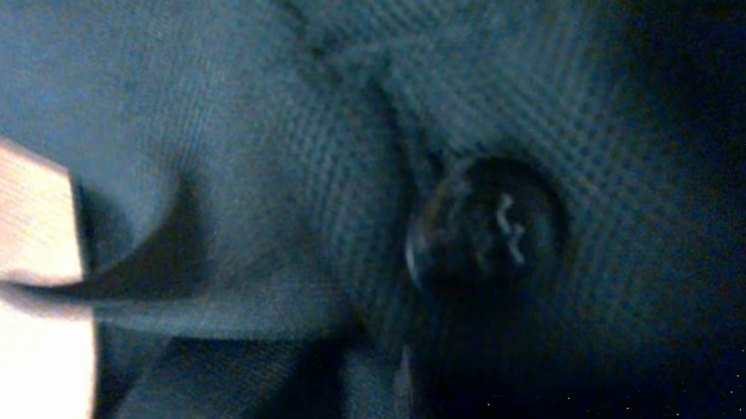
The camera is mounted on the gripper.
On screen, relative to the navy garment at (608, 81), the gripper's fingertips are lower.
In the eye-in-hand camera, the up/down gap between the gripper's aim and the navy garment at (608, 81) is 58 millimetres up.
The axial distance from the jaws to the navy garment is 11 millimetres.
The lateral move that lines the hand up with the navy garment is 47 millimetres to the right.
